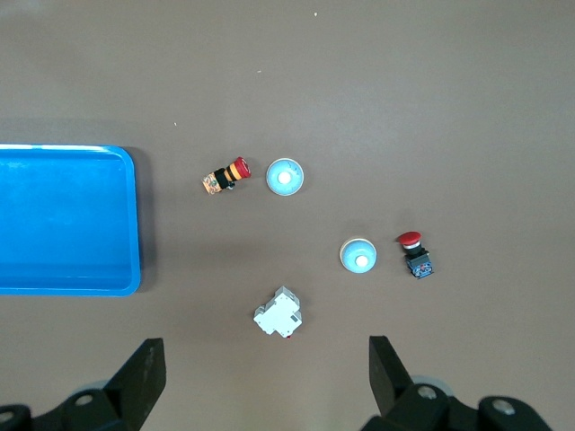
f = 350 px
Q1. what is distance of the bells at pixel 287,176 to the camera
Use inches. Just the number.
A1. 22

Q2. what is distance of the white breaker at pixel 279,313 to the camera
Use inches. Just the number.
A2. 24

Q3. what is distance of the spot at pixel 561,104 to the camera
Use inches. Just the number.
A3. 23

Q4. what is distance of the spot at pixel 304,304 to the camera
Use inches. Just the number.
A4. 25

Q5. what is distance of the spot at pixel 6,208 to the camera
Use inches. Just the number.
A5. 24

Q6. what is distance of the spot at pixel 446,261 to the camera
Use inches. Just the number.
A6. 25

